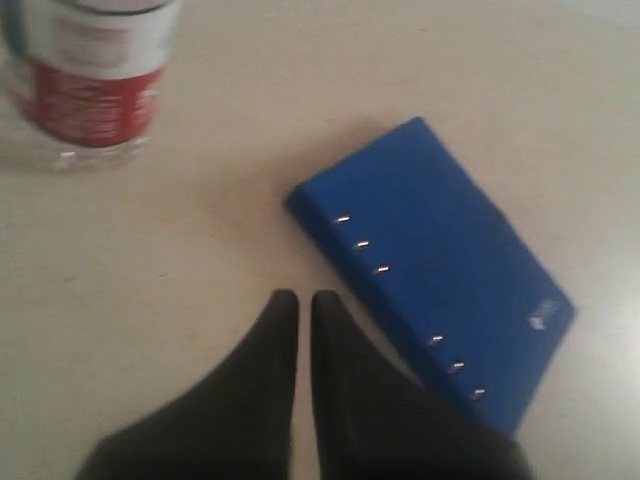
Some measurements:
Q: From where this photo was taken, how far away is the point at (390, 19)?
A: 48.0 centimeters.
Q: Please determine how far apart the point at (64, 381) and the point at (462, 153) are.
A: 34.4 centimeters.
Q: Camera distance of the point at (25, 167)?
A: 26.8 centimeters.
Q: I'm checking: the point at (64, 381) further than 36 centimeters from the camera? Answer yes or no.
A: No.
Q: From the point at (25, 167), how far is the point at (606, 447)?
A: 41.3 centimeters.
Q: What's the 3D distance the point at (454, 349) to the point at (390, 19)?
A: 32.9 centimeters.
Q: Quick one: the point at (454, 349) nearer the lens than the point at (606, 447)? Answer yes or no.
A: Yes.
